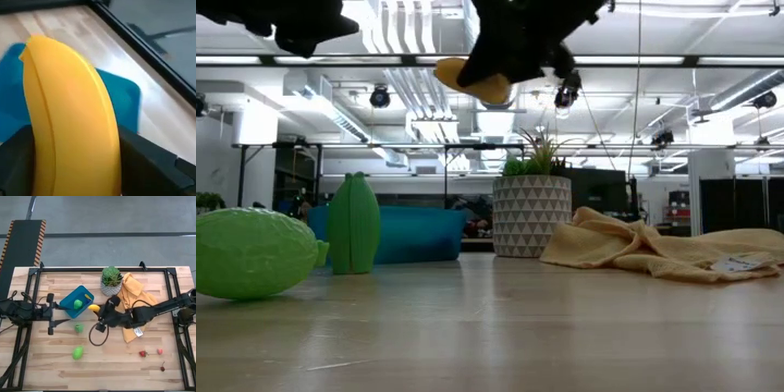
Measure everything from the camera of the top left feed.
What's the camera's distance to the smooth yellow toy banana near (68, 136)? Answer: 8.3 cm
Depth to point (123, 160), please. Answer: 10.1 cm
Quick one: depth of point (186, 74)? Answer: 220.4 cm
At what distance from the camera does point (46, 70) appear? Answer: 8.8 cm
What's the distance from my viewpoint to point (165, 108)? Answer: 45.0 cm
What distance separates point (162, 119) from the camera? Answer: 43.0 cm
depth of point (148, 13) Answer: 276.4 cm
